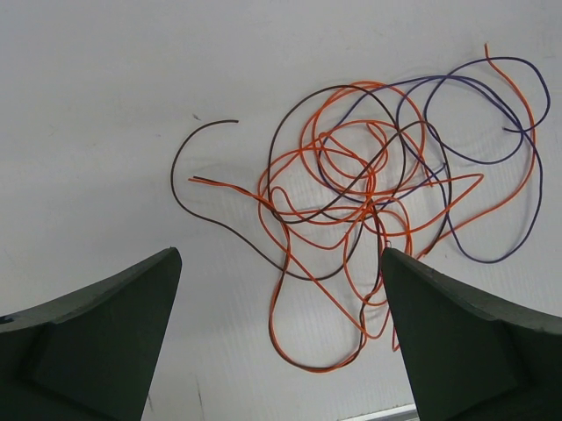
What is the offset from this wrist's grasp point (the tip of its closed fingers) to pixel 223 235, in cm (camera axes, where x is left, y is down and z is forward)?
(4.6, -0.1, 12.9)

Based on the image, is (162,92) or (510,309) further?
(162,92)

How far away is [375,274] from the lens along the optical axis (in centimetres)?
28.5

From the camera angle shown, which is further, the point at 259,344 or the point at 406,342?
the point at 259,344

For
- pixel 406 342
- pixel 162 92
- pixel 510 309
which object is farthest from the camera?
pixel 162 92

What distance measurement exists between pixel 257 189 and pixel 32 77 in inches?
7.82

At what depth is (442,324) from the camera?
0.093 m

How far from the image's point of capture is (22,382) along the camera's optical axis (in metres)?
0.061

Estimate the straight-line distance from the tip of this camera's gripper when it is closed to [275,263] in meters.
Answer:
0.133

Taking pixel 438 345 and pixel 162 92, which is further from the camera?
pixel 162 92

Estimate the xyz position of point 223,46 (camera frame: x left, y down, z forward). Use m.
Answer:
(0.048, -0.135, 0.274)

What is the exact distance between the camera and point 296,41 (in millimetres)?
277

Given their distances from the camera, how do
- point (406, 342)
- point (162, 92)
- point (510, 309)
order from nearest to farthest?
point (510, 309) → point (406, 342) → point (162, 92)

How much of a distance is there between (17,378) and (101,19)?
0.295 metres

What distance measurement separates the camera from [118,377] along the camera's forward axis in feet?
0.312

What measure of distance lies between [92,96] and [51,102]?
0.033 m

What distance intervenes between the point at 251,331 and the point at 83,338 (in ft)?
0.704

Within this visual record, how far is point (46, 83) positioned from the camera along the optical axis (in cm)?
26.9

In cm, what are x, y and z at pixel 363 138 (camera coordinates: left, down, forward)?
(-6.6, -6.4, 28.1)

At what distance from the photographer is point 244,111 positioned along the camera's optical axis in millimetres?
277

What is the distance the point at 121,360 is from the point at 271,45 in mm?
256

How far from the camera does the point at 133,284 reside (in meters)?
0.105

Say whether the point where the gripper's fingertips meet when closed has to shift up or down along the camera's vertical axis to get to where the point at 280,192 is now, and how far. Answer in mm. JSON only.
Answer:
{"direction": "up", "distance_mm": 36}

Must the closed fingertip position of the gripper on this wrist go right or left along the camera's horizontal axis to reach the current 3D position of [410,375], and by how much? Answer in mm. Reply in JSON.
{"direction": "right", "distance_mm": 46}

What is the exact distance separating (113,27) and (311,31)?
6.19 inches

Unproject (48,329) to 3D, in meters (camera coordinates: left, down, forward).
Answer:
(0.047, 0.023, 0.068)

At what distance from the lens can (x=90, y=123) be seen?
272mm
